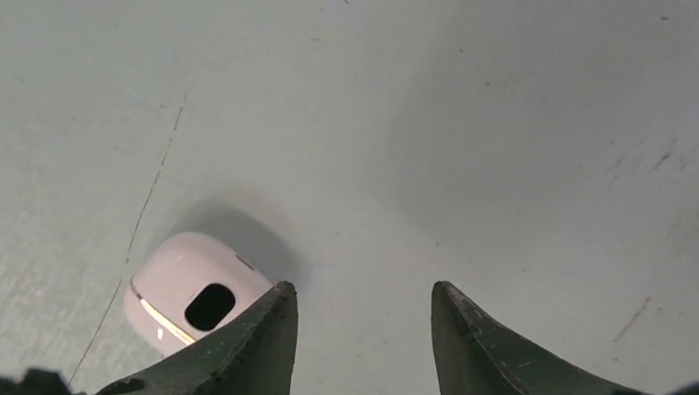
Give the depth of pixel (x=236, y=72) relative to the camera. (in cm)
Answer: Around 18.5 cm
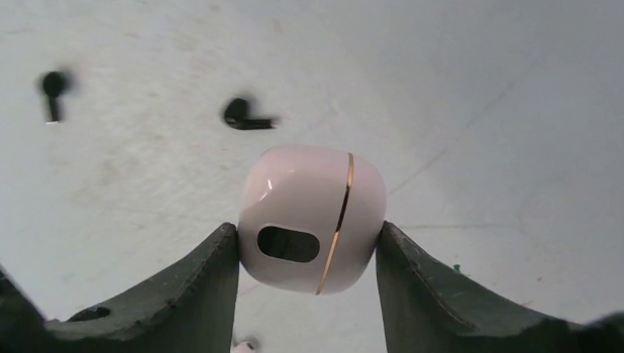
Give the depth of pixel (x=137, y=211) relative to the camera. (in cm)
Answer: Around 27.6 cm
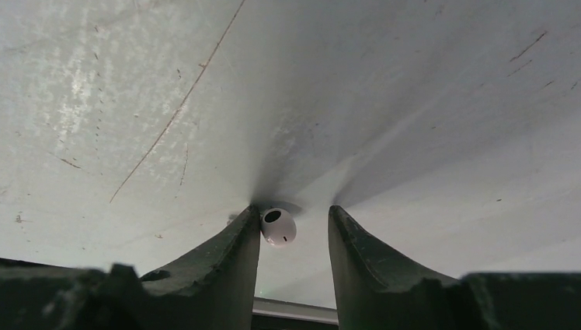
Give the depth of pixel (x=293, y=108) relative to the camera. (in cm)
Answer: Around 10.1 cm
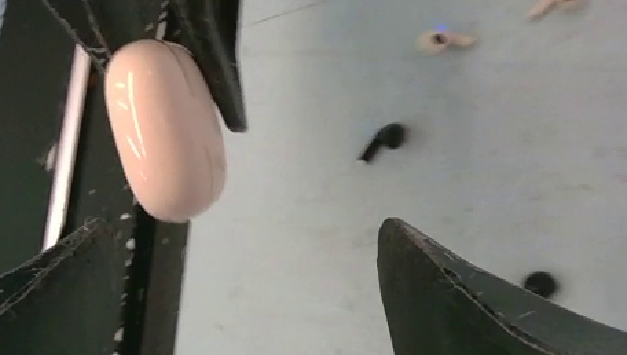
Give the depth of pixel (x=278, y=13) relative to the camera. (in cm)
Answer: Around 37.2 cm
